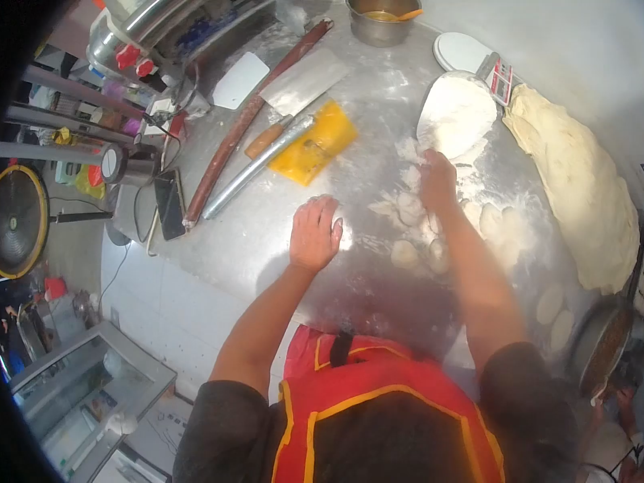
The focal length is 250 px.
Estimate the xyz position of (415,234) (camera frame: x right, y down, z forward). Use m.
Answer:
(0.188, -0.015, 0.474)

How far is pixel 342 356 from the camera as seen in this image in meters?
0.382

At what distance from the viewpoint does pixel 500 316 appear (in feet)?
0.854

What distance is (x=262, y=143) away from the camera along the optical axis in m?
0.440

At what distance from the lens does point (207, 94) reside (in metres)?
0.468

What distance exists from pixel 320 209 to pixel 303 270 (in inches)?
4.43

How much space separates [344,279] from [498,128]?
19.81 inches

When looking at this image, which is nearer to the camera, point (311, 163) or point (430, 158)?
point (430, 158)

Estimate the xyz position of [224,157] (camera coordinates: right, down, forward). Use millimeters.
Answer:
(-206, -169, 460)

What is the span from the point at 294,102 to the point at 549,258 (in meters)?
0.713

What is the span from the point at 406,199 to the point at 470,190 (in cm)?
15.8

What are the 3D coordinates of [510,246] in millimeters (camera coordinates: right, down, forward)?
(406, 11, 421)

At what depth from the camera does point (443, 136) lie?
41.4 cm

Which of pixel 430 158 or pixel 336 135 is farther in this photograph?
pixel 336 135

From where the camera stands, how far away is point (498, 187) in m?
0.438

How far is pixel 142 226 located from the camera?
49.8 cm

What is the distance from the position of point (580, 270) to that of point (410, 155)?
0.611m

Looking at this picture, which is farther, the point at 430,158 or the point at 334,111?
the point at 334,111

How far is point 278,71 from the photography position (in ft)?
1.383

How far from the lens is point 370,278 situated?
1.601 ft

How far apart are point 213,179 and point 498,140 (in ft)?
2.079
